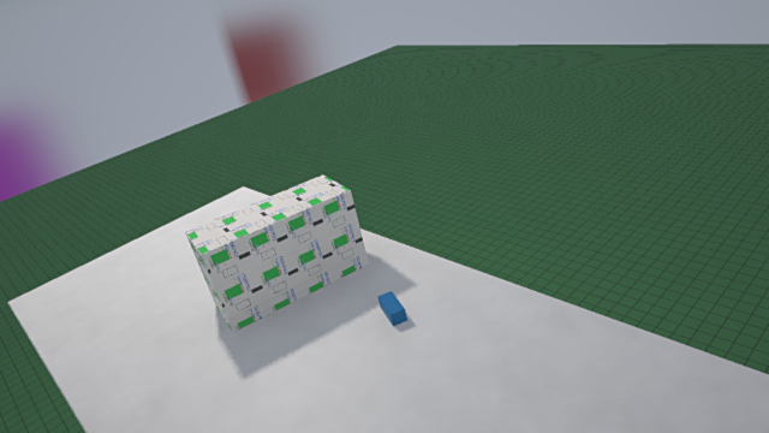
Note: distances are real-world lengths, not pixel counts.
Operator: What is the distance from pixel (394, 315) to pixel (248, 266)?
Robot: 9 inches
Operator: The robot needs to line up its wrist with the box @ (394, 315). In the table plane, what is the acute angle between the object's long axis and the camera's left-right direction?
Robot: 69 degrees
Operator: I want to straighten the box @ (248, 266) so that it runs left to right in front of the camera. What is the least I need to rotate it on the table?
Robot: 32 degrees
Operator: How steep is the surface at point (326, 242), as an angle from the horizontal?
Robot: 90 degrees
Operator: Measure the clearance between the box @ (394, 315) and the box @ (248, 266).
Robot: 4 inches
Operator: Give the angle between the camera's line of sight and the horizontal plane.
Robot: 27 degrees
